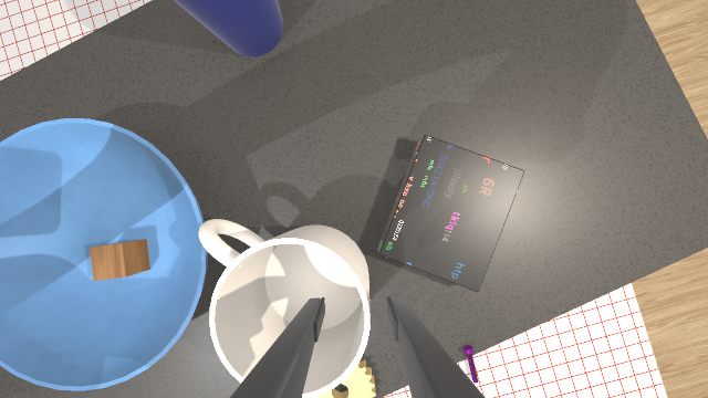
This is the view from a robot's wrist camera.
depth of the bolt near (469, 355): 230 mm
the spot at pixel (552, 79) camera distance: 233 mm
distance from the box near (450, 212) to the block near (120, 260): 239 mm
